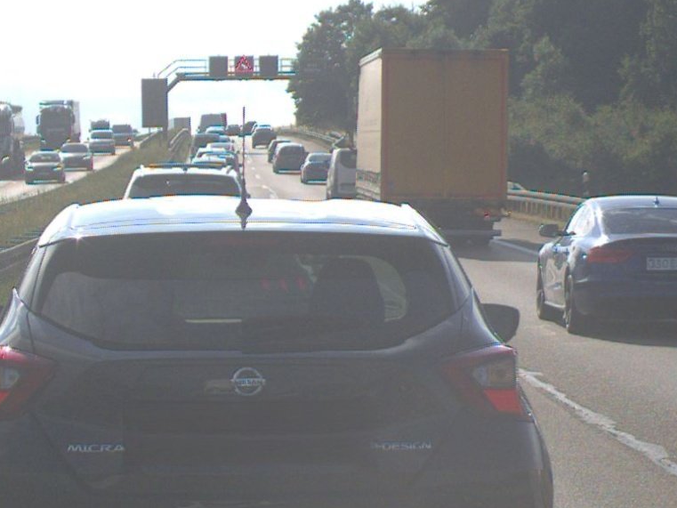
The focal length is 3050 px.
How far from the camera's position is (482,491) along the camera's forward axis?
27.0 ft

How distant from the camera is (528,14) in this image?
6083cm

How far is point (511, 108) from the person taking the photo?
2399 inches

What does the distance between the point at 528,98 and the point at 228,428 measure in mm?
52709

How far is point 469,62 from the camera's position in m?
60.9

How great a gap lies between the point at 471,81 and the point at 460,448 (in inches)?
2079

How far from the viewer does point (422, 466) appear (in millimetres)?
8256

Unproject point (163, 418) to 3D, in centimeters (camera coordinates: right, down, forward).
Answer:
(-47, 44, 816)

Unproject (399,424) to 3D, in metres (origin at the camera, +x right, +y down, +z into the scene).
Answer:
(0.17, 0.46, 8.25)

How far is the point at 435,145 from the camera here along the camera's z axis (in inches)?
2398

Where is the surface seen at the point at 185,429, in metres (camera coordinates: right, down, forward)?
(-0.41, 0.46, 8.10)

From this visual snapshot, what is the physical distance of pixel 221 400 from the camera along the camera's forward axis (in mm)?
7953

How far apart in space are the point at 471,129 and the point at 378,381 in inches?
2082

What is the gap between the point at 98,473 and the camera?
822cm

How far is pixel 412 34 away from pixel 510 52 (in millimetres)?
1975

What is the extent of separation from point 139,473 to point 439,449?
83cm

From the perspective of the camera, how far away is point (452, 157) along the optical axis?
60914 mm
